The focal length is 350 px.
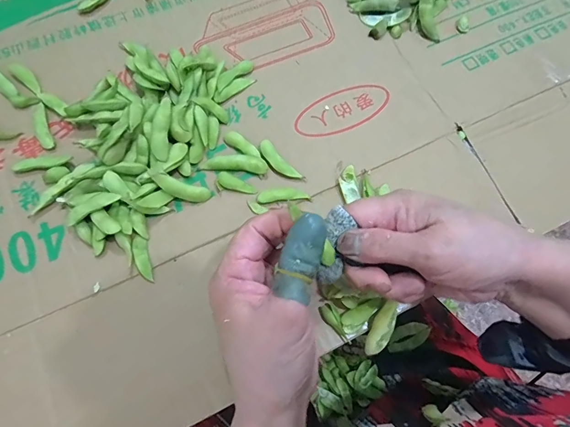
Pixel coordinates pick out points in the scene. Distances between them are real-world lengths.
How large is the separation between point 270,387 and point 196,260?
0.410ft

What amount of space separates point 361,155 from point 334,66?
0.103 metres

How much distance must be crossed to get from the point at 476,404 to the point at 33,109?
48.1 cm

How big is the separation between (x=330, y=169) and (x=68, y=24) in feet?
0.982

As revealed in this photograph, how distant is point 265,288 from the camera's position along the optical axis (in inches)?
8.38

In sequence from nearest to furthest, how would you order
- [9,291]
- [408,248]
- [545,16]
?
[408,248] < [9,291] < [545,16]

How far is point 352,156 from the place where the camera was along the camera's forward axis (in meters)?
0.316

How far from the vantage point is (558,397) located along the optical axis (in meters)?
0.277

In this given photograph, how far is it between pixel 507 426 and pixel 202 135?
1.063 ft

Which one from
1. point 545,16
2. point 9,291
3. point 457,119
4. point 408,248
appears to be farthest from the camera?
point 545,16

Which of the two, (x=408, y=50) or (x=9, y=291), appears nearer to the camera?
(x=9, y=291)

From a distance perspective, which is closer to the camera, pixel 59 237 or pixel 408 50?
pixel 59 237

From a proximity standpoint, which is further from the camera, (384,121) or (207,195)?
(384,121)

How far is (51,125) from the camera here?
317mm

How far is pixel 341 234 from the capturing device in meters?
0.231

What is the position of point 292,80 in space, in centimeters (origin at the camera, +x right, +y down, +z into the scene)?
(0.7, -12.9, 34.2)

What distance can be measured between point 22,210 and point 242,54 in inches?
9.47

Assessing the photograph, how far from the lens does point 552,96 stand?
0.344 m

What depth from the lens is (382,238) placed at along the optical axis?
0.705 feet

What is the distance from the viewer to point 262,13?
37.0cm

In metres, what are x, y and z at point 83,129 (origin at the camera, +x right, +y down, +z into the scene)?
(-0.182, -0.076, 0.319)

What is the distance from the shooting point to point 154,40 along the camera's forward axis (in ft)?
1.160

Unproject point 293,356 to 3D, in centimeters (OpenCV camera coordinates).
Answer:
(0.5, 7.7, 19.0)
